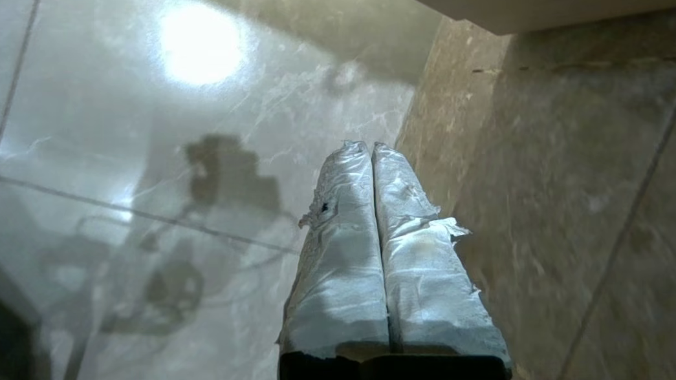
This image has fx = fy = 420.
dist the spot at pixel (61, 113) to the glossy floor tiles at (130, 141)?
around 9.2 cm
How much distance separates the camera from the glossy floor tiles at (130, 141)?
around 59.2 cm
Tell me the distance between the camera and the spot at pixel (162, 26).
around 57.1 cm
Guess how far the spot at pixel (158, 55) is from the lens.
around 57.8 cm
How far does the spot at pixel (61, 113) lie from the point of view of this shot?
around 55.9 cm
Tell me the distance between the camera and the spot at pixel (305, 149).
around 66.8 cm
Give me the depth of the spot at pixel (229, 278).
around 67.9 cm
